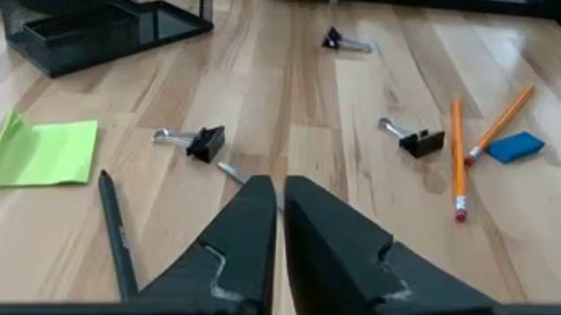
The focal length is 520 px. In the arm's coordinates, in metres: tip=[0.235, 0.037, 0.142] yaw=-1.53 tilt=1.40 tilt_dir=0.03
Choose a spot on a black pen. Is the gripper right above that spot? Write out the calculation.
Black pen: pixel (107, 194)
Going straight down, the gripper lands: below the picture
Offset right in the picture ~ -0.092 m
Offset up in the picture ~ 0.189 m
Picture right, in the arm's axes = (cos(yaw), sin(yaw)) = (cos(-1.53), sin(-1.53)) = (0.041, -0.999)
Picture up, in the arm's axes = (-sin(yaw), cos(yaw)) = (0.999, 0.041)
Move = offset right * picture right + offset up * picture up = -0.092 * (0.041, -0.999) + 0.189 * (0.999, 0.041) = (0.185, 0.100) m
Goal = tip + move = (0.235, 0.037) + (0.185, 0.100) = (0.420, 0.137) m
Distance to move = sqrt(0.185**2 + 0.100**2) = 0.210 m
Lined up (within 0.02 m)? 0.210 >= 0.02, so no
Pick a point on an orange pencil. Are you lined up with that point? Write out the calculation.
Orange pencil: pixel (490, 134)
Going straight down, the gripper lands: below the picture
Offset right in the picture ~ 0.212 m
Offset up in the picture ~ 0.289 m
Picture right, in the arm's axes = (cos(yaw), sin(yaw)) = (cos(-1.53), sin(-1.53)) = (0.041, -0.999)
Picture up, in the arm's axes = (-sin(yaw), cos(yaw)) = (0.999, 0.041)
Move = offset right * picture right + offset up * picture up = 0.212 * (0.041, -0.999) + 0.289 * (0.999, 0.041) = (0.297, -0.200) m
Goal = tip + move = (0.235, 0.037) + (0.297, -0.200) = (0.532, -0.163) m
Distance to move = sqrt(0.297**2 + (-0.200)**2) = 0.358 m
Lined up (within 0.02 m)? 0.358 >= 0.02, so no
